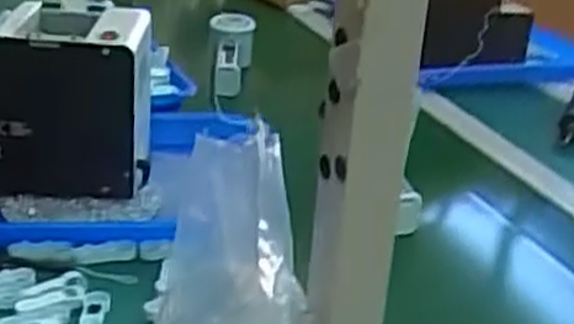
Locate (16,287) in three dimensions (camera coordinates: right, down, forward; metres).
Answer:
(-0.200, 0.093, 0.678)

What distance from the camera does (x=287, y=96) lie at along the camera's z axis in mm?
1156

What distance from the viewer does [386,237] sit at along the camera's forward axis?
596mm

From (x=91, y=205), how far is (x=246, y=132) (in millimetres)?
314

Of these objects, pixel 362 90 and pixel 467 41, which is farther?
pixel 467 41

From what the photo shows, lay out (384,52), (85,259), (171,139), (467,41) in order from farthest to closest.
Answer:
(467,41) > (171,139) > (85,259) > (384,52)

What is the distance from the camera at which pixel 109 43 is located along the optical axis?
0.754m

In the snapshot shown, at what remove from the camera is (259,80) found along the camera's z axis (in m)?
1.177

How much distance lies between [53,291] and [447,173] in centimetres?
56.1

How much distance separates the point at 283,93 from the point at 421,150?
0.214 metres

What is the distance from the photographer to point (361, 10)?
0.458 meters

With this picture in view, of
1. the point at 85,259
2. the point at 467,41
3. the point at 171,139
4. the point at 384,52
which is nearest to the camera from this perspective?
the point at 384,52

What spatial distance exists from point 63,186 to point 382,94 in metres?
0.406

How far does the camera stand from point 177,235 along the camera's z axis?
71.6 centimetres

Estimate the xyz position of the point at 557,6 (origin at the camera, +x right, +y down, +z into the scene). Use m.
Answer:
(0.428, -0.245, 1.478)

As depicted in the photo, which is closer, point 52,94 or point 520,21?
point 52,94

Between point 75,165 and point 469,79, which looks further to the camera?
point 469,79

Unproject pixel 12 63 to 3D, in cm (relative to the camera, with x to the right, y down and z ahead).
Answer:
(-23.2, -8.3, 78.3)

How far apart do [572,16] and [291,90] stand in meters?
0.602

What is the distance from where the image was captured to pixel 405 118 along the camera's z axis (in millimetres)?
520

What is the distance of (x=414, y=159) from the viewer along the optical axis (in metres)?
1.041

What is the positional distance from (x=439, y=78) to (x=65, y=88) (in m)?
0.374

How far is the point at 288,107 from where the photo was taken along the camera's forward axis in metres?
1.168
